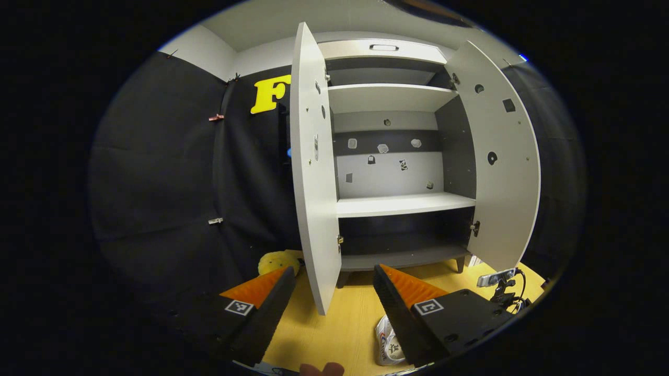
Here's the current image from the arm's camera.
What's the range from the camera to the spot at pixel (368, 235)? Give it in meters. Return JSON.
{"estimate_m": 0.735}
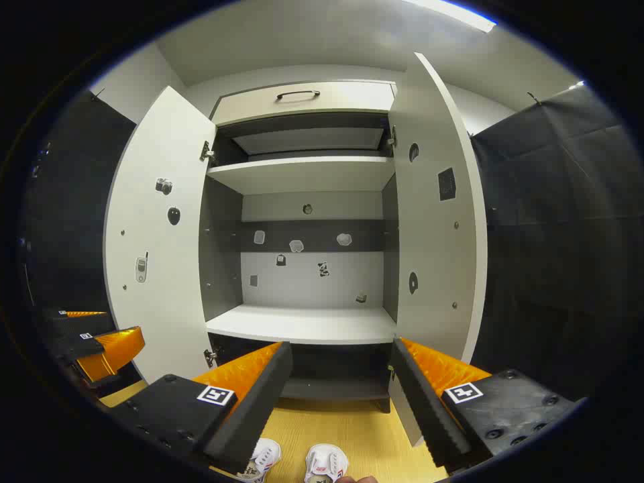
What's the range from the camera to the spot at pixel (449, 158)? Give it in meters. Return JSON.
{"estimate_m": 0.198}
